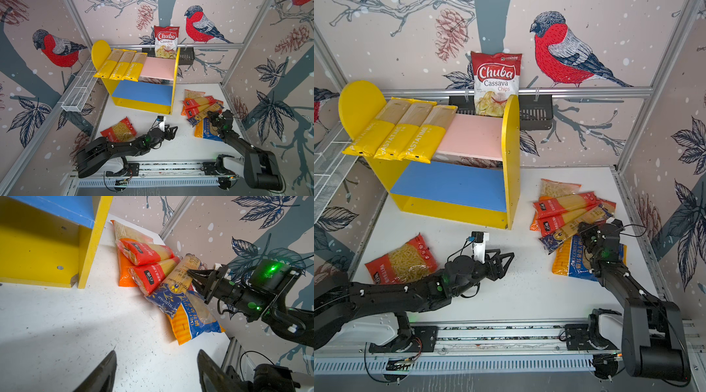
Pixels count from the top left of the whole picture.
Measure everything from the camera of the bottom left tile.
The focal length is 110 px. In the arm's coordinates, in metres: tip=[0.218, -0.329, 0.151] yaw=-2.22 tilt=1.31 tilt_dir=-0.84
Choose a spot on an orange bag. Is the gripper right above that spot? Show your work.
Orange bag: at (125, 277)
Spot straight below the gripper: (103, 381)
Error right in the picture ~ -0.015 m (measured in the arm's xy plane; from this camera angle, the point appears right of the landing spot)
Error up in the picture ~ 0.210 m
Picture right, in the arm's axes = (cos(yaw), sin(yaw)) = (cos(-2.22), sin(-2.22)) = (-0.605, -0.797)
Picture up, in the arm's axes = (-sin(yaw), cos(yaw)) = (0.797, -0.605)
Move = error right * picture right + error up * picture up = -0.015 * (-0.605, -0.797) + 0.210 * (0.797, -0.605) = (0.176, -0.115) m
Goal = tip + move = (0.218, -0.329) + (0.176, -0.115) = (0.394, -0.444) m
Length of the move = sqrt(0.176**2 + (-0.115)**2) = 0.210 m
Lined up (within 0.02 m)? 0.210 >= 0.02, so no
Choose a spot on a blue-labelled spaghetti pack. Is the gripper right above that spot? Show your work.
Blue-labelled spaghetti pack: at (176, 277)
Spot straight below the gripper: (103, 381)
Error right in the picture ~ 0.115 m
Error up in the picture ~ 0.233 m
Picture right, in the arm's axes = (cos(yaw), sin(yaw)) = (cos(-2.22), sin(-2.22)) = (-0.605, -0.797)
Picture up, in the arm's axes = (-sin(yaw), cos(yaw)) = (0.797, -0.605)
Move = error right * picture right + error up * picture up = 0.115 * (-0.605, -0.797) + 0.233 * (0.797, -0.605) = (0.116, -0.233) m
Goal = tip + move = (0.218, -0.329) + (0.116, -0.233) = (0.334, -0.562) m
Length of the move = sqrt(0.116**2 + (-0.233)**2) = 0.260 m
Lined up (within 0.02 m)? 0.260 >= 0.02, so no
